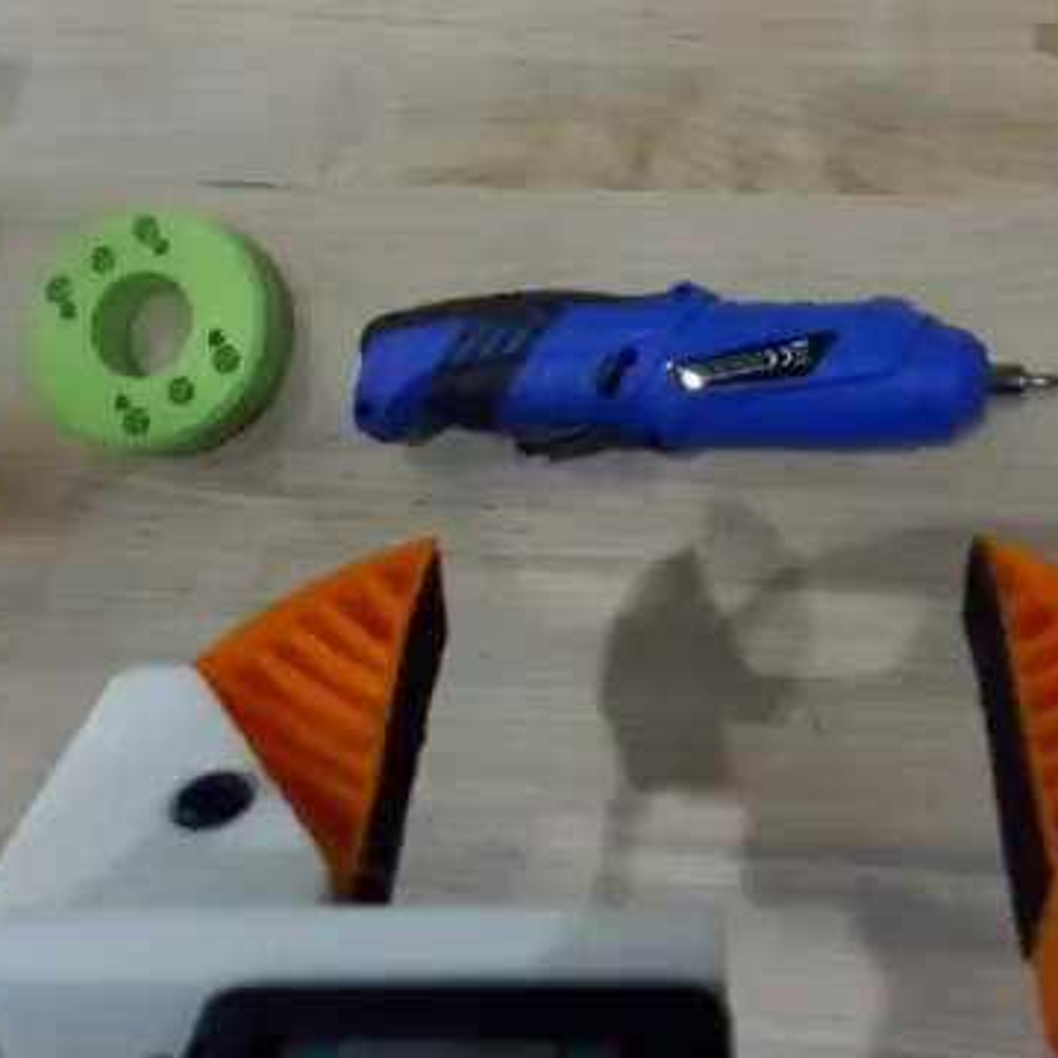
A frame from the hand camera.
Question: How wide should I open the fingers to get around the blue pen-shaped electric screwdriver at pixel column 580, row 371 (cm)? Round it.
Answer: 5

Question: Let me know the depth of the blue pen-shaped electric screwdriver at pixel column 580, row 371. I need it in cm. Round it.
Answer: 34

